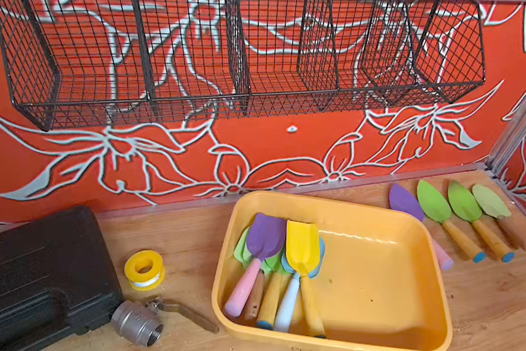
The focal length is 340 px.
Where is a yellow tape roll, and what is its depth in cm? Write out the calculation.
Position in the image: (146, 263)
Edges: (140, 251), (149, 290)
Size in pixels = sqrt((149 - 140)^2 + (290 - 251)^2) = 40 px
Physical size ≈ 6.4 cm
Distance from the camera = focal length * physical size / size in pixels = 340 * 6.4 / 40 = 54.4 cm
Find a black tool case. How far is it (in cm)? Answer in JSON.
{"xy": [2, 295], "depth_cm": 44.6}
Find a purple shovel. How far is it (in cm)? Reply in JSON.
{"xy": [269, 230], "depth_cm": 61.8}
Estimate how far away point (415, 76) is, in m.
0.594
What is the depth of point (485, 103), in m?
0.774
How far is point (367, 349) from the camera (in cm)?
45.5
